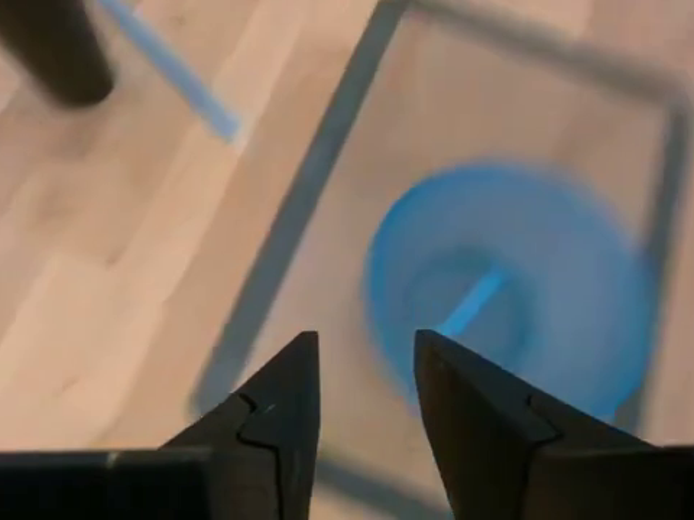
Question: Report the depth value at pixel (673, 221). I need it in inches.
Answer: 15.4 inches.

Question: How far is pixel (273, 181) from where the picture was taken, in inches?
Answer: 14.2 inches.

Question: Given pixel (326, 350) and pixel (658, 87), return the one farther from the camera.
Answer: Pixel (658, 87).

